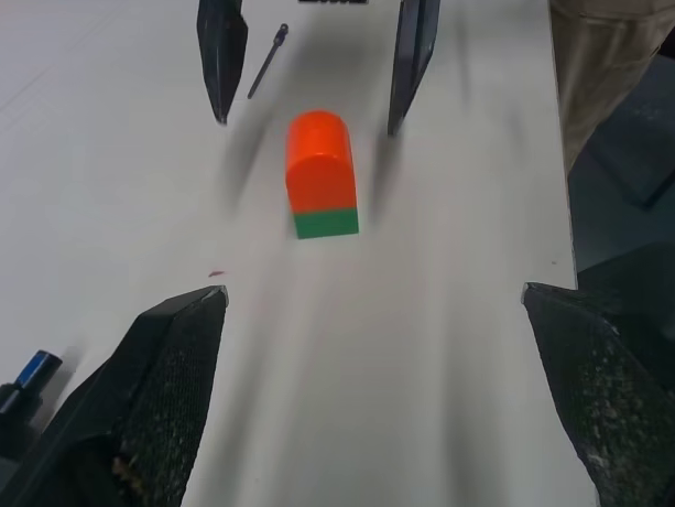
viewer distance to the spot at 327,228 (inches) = 8
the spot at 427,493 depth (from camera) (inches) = 6
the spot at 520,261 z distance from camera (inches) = 8
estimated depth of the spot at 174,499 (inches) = 3
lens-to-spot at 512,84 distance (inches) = 11
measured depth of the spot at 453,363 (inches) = 7
